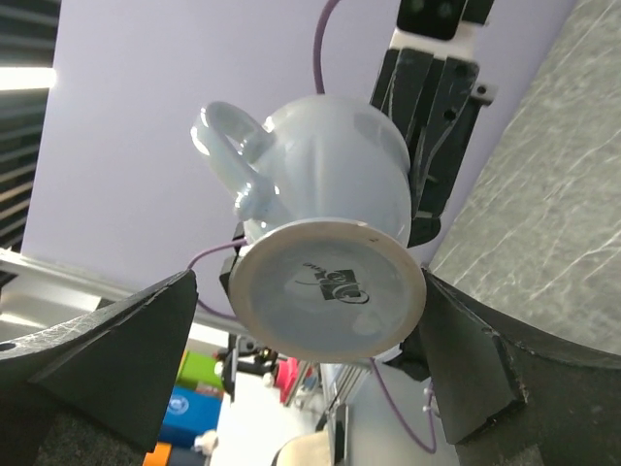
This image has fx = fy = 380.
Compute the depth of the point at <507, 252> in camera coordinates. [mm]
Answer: 646 millimetres
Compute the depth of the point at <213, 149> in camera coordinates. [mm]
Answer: 147 millimetres
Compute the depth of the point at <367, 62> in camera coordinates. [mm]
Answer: 731 millimetres
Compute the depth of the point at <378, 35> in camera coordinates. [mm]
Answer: 714 millimetres
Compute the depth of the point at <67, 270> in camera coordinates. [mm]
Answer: 848 millimetres
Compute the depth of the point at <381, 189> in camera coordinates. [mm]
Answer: 147 millimetres
